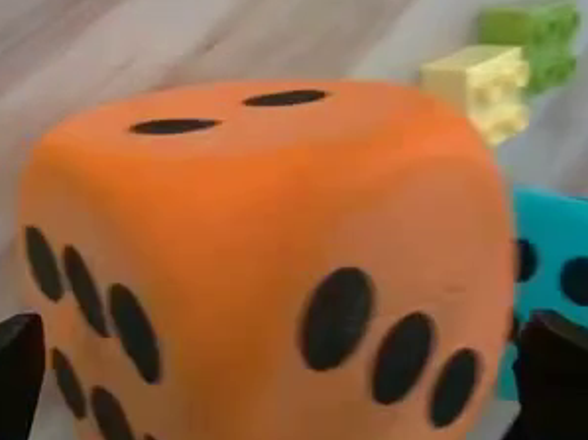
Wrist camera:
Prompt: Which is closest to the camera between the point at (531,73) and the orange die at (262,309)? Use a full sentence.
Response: Checking the point at (531,73) against the orange die at (262,309), the one with less depth is the orange die at (262,309).

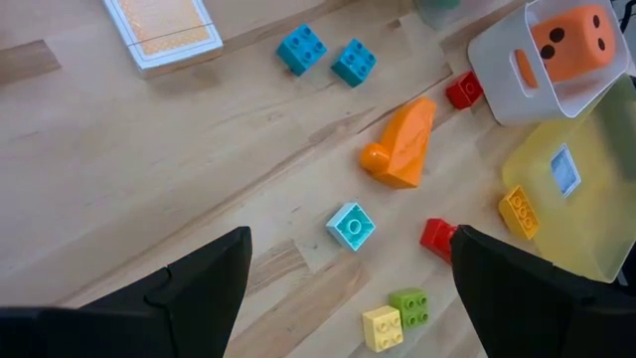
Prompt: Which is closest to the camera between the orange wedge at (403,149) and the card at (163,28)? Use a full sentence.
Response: Checking the orange wedge at (403,149) against the card at (163,28), the one with less depth is the card.

